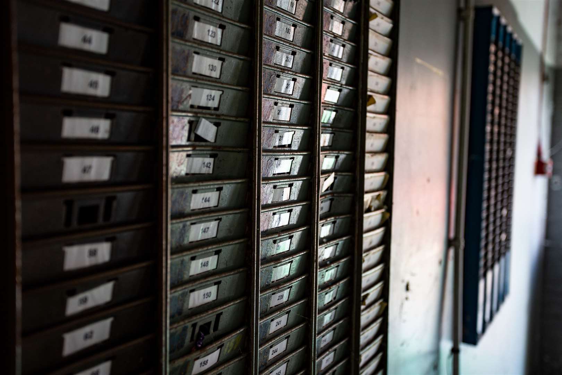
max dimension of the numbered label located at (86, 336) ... 4.0 cm
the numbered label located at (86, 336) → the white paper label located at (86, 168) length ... 11.8 cm
